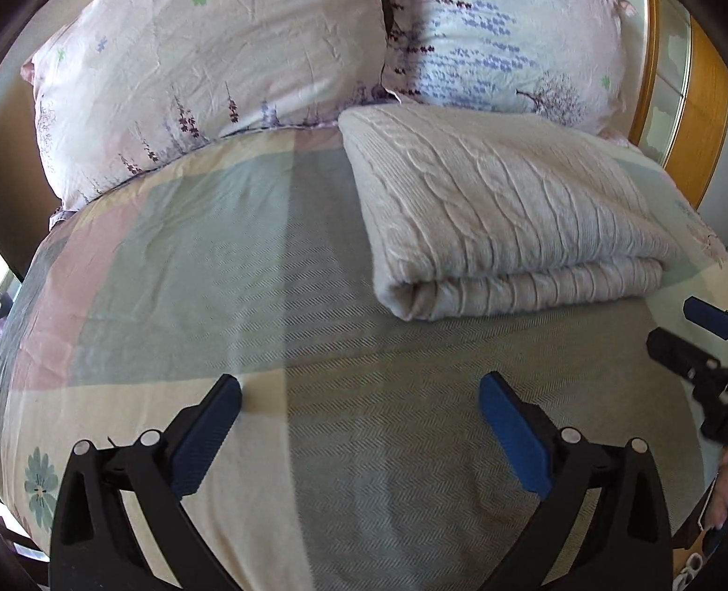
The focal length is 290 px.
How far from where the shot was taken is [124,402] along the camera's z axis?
10.2 cm

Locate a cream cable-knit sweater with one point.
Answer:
(503, 211)

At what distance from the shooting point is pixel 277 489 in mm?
81

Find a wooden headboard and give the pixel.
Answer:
(704,131)

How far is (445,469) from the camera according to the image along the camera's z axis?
8.5 centimetres

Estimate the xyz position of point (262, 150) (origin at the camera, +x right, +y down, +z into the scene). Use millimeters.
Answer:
(-97, -139, 238)

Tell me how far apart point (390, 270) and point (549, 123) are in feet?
0.78

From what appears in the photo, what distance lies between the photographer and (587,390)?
98 millimetres

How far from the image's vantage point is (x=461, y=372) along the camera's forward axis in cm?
10.9

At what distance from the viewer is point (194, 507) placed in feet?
0.24

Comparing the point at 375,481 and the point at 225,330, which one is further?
the point at 225,330

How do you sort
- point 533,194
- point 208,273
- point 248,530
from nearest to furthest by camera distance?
point 248,530
point 533,194
point 208,273

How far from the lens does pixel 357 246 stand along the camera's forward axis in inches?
5.96

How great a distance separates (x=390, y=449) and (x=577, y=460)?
0.207 feet

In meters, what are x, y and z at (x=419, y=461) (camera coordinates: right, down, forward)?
(0.020, 0.058, 0.088)

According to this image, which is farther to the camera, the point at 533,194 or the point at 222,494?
the point at 533,194

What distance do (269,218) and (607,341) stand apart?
213mm

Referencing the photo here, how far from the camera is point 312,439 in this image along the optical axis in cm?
9.4

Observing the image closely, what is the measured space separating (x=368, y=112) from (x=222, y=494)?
0.702ft
